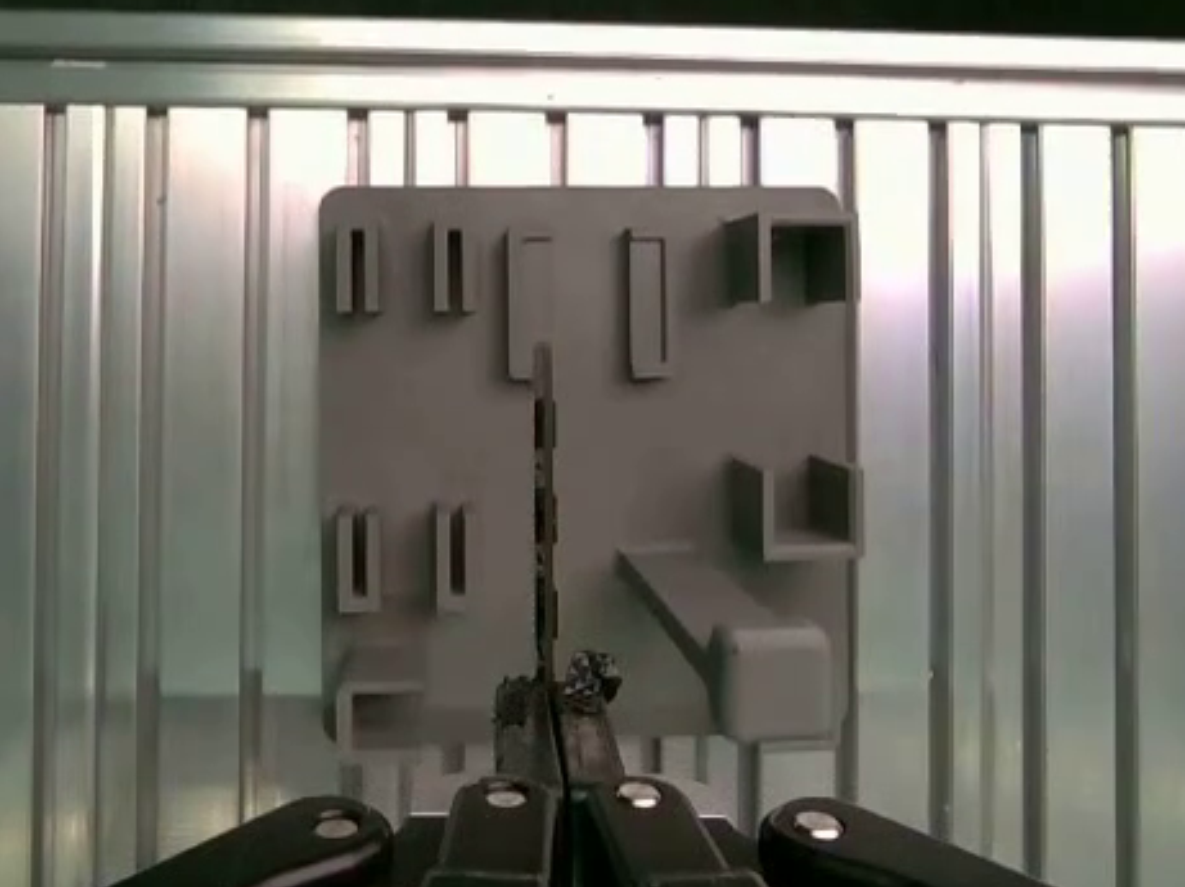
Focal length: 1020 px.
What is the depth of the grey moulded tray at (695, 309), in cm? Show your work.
Physical span ≈ 20.3 cm
Edge pixels: (319, 472), (854, 463)
Span in the image = √((854 - 319)² + (472 - 463)²) = 535 px
Depth = focal length × physical span / span in the image = 1020 × 20.3 / 535 = 38.7 cm
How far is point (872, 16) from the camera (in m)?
1.240
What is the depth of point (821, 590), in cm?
40.6
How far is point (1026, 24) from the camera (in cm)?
125.3
